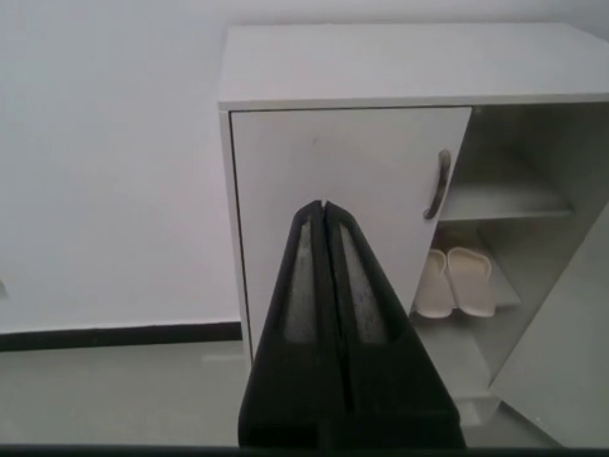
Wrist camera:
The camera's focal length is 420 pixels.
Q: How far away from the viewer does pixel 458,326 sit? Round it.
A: 99 centimeters.
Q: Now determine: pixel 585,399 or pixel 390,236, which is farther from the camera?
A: Pixel 585,399.
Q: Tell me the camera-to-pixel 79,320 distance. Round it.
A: 100 centimeters.
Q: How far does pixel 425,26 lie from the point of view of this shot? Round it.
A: 62 centimeters.
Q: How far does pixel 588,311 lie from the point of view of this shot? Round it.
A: 65 centimeters.
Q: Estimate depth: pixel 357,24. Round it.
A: 62 centimeters.
